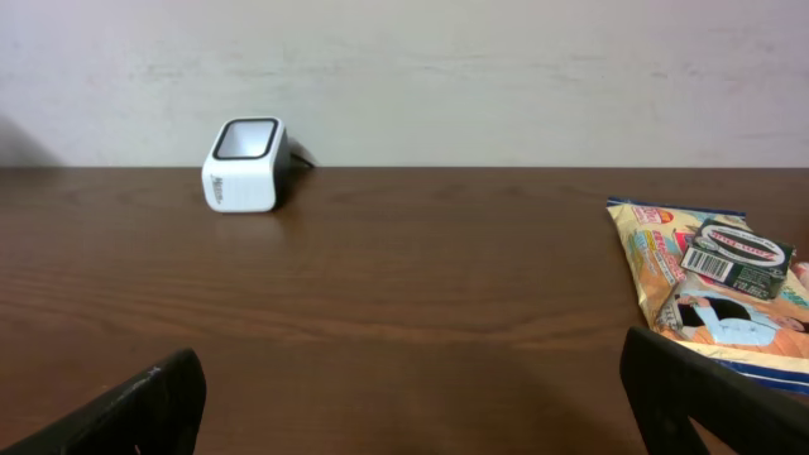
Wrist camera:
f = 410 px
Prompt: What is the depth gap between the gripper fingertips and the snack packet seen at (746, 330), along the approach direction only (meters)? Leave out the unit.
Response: 0.153

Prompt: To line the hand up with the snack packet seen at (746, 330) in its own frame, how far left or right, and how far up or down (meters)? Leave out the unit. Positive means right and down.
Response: (0.236, 0.109)

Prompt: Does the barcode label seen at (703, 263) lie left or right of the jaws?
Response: right

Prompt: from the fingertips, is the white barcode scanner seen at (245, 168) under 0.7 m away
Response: yes

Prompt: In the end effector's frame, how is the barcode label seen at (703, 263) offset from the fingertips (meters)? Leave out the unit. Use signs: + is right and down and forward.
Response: (0.238, 0.089, 0.210)

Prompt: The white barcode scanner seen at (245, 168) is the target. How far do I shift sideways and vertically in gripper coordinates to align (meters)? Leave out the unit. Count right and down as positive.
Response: (-0.186, 0.068)

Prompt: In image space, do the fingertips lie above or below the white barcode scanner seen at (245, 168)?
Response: below

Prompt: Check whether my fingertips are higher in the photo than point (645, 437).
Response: yes

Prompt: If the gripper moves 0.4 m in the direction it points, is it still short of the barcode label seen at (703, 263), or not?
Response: no

